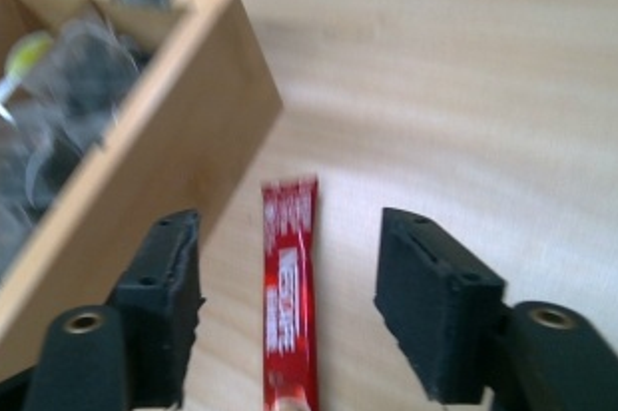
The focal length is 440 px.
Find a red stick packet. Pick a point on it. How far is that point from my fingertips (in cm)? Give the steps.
Where the fingertips would meet: pixel (286, 236), depth ≈ 11.2 cm
Red stick packet: pixel (290, 322), depth ≈ 16.7 cm
Forward = object depth - fingertip depth = 16.7 - 11.2 = 5.5 cm
Right of the fingertips ≈ 0.6 cm
Down from the fingertips ≈ 3.6 cm
Straight-line distance = √(forward² + right² + down²) = √(5.5² + 0.6² + 3.6²) = 6.6 cm
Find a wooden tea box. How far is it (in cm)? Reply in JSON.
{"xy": [160, 172], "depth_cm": 16.8}
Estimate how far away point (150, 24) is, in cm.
19.3
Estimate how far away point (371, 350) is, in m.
0.163
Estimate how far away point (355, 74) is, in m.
0.223
